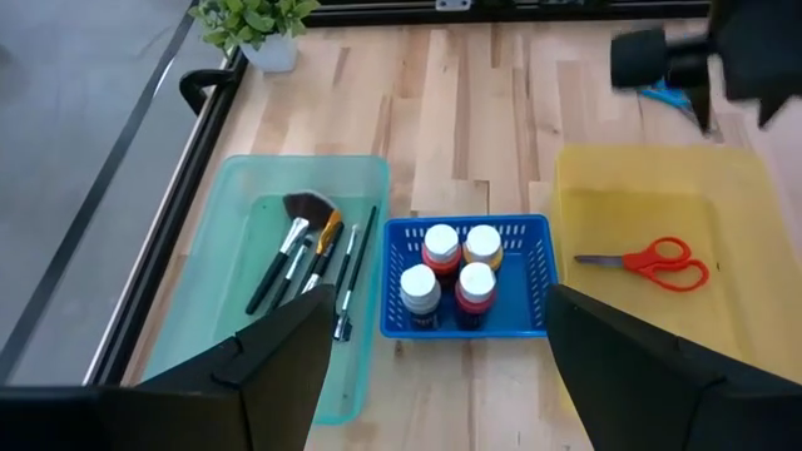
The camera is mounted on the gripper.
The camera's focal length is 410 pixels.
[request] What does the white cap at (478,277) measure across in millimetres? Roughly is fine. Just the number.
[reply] 27
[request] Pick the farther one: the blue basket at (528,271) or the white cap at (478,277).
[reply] blue basket
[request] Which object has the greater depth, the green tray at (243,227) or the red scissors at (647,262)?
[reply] green tray
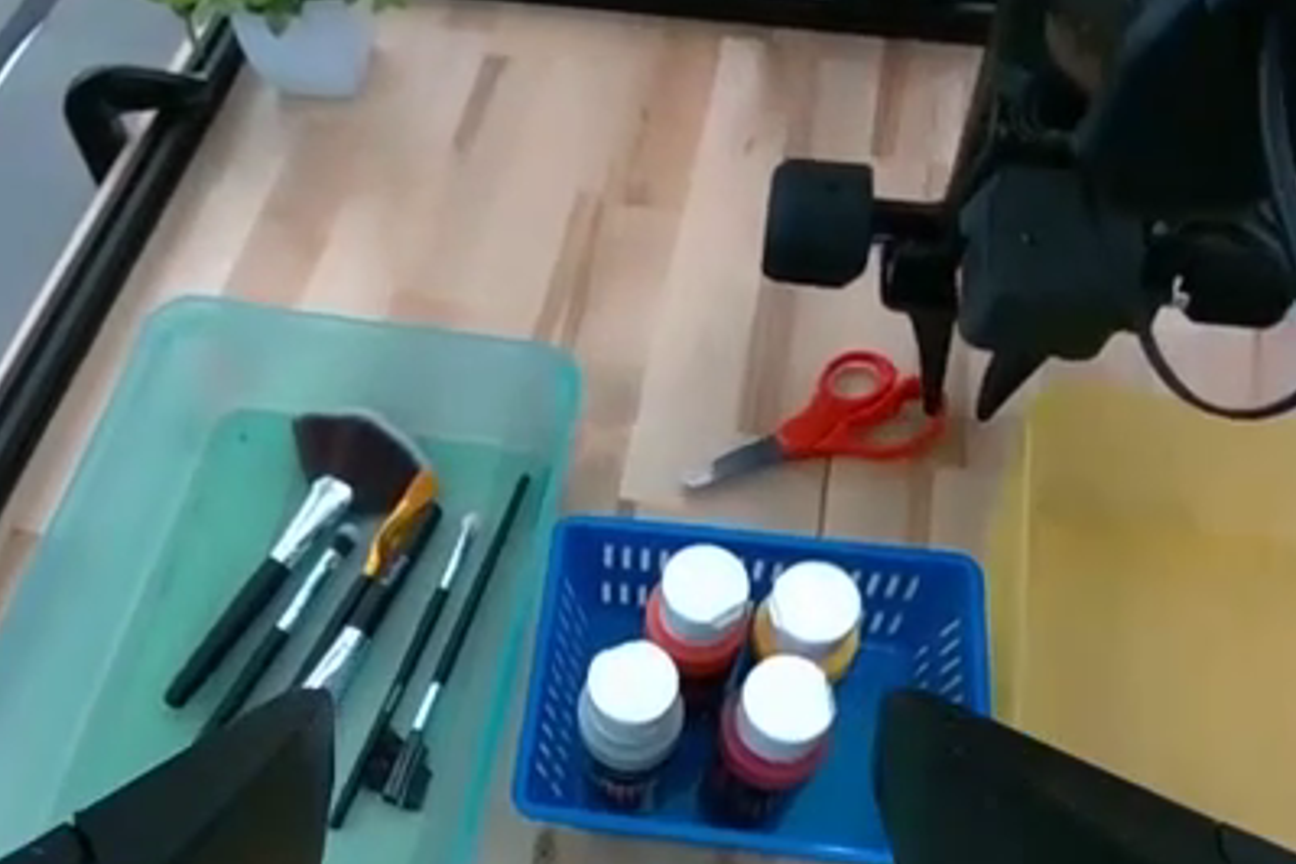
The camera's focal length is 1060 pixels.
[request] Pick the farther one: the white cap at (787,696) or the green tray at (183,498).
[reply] green tray
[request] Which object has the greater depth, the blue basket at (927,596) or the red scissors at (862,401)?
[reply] red scissors
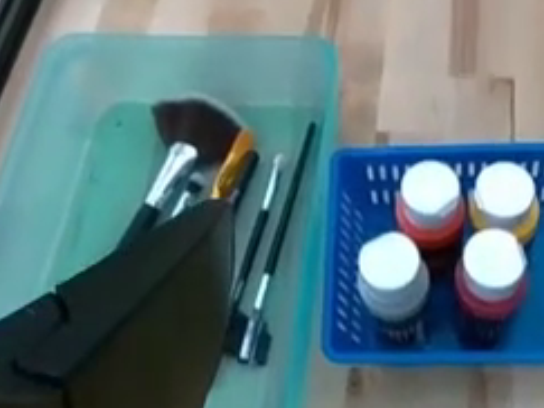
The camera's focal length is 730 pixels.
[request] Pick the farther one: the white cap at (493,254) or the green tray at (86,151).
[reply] green tray
